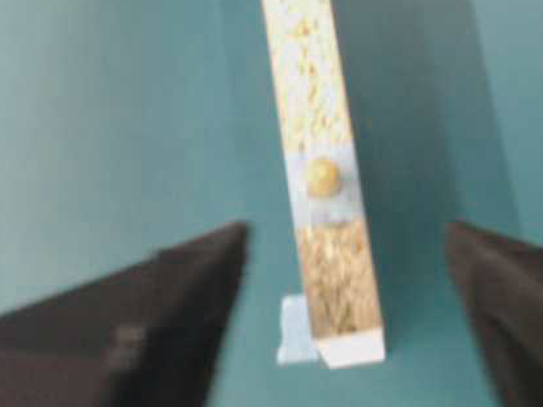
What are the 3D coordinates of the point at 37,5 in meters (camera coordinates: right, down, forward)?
(-0.074, -0.063, 0.274)

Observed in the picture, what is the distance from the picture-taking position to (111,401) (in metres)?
0.09

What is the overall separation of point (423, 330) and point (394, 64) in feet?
0.26

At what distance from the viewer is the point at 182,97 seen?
0.26m

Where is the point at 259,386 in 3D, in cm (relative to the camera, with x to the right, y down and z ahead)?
(-0.3, 4.8, 22.3)

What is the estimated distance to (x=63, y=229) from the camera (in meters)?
0.25

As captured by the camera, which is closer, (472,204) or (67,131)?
(472,204)

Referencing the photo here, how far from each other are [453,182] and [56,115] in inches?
4.73

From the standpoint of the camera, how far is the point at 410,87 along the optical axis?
0.24 metres

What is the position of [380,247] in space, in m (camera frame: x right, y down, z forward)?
(0.029, 0.012, 0.229)

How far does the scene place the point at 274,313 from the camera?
0.23 metres

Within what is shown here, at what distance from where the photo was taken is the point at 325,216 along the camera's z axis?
17.6 centimetres

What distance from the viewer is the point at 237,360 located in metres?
0.23

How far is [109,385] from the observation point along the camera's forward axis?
89 mm

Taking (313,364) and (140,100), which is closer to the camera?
(313,364)

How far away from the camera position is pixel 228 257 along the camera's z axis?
0.15m

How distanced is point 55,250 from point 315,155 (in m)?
0.10

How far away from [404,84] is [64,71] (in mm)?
105

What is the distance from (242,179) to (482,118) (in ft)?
0.23

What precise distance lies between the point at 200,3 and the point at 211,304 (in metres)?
0.15

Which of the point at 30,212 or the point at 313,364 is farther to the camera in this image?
the point at 30,212
